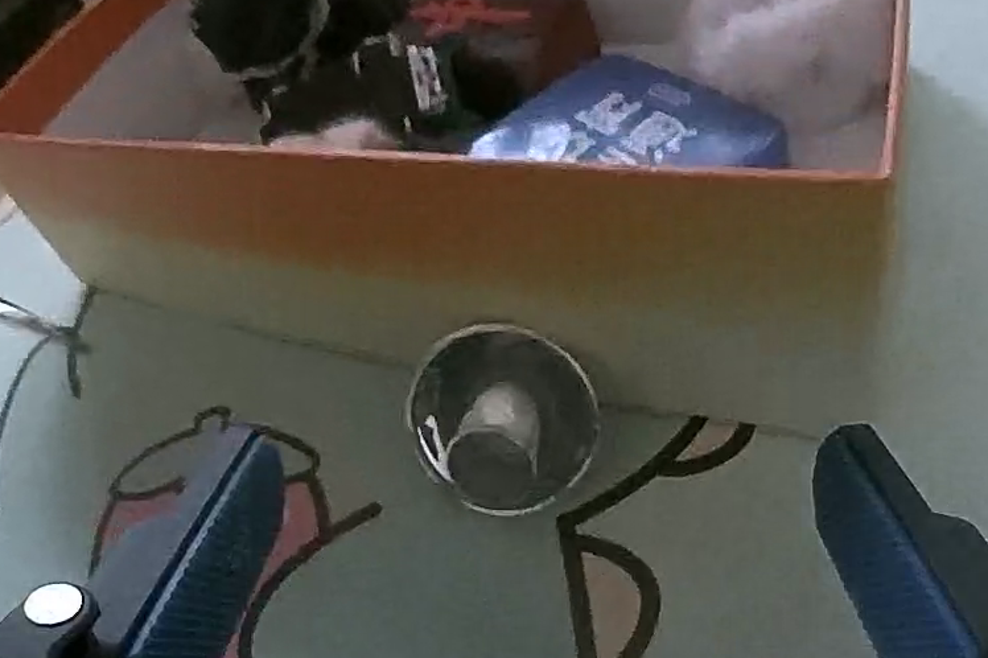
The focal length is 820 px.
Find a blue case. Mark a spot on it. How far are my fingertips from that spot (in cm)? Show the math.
Where the fingertips would meet: at (553, 446), depth ≈ 12.9 cm
Blue case: at (622, 112), depth ≈ 19.3 cm
Forward = object depth − fingertip depth = 19.3 − 12.9 = 6.4 cm
Right of the fingertips ≈ 1.7 cm
Down from the fingertips ≈ -6.3 cm
Total distance = √(forward² + right² + down²) = √(6.4² + 1.7² + (-6.3)²) = 9.1 cm
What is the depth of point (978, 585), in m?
0.072
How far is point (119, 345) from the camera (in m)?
0.217
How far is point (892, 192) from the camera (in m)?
0.100
